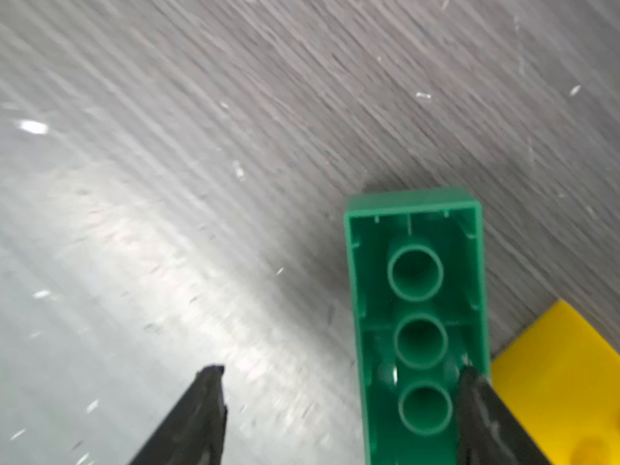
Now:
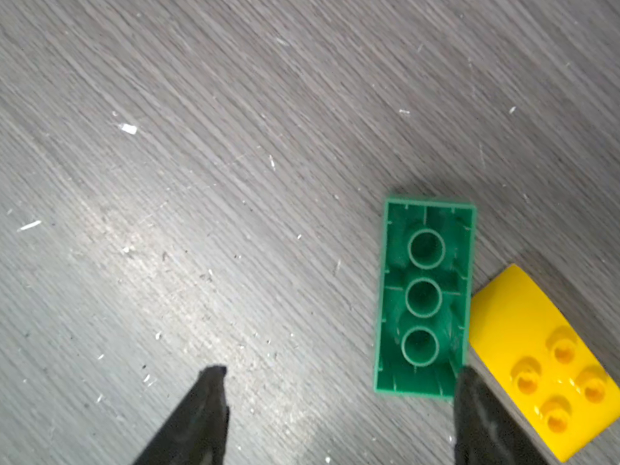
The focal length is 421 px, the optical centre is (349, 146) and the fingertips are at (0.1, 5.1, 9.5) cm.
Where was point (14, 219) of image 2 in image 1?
out of view
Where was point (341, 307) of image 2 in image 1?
[339, 363]
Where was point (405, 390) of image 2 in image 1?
out of view
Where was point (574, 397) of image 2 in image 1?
out of view
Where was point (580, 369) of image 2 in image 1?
out of view
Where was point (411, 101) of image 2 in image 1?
[433, 81]
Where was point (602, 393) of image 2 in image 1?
out of view
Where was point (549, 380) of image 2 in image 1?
out of view
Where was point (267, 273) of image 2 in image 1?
[238, 320]
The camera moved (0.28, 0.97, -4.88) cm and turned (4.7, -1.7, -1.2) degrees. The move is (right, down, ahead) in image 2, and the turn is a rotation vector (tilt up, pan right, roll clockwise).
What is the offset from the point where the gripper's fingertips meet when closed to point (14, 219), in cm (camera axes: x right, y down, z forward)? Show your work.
Match in image 1: out of view, so can't triangulate
Depth by eye ≈ 17.6 cm
Right of the camera ≈ -14.0 cm
Down from the camera ≈ 2.8 cm
Offset = (right, down, depth) - fingertips = (-14.0, 2.8, 17.6) - (0.1, 5.1, 9.5) = (-14.1, -2.3, 8.1) cm
Would the fingertips close on that exact spot? no
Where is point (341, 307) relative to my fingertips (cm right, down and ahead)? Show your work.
Match in image 1: (339, 363)
Lens distortion: small
Corrected for the turn = (339, 363) rotated by (-4.7, 1.7, 1.2) degrees = (346, 408)
Shift in y = 408 - 307 = 101 px
Pixels from centre = 408 - 146 = 262 px
Depth = (focal length * move down - pixels from centre * move ahead) / shift = (421 * 0.97 - 262 * (-4.88)) / 101 = (408.37 - (-1278.56)) / 101 = 1686.93 / 101 = 16.7 cm
Right of the camera ≈ -0.3 cm
Down from the camera ≈ 6.0 cm
Offset = (right, down, depth) - fingertips = (-0.3, 6.0, 16.7) - (0.1, 5.1, 9.5) = (-0.4, 0.9, 7.2) cm
Would the fingertips close on that exact spot? no
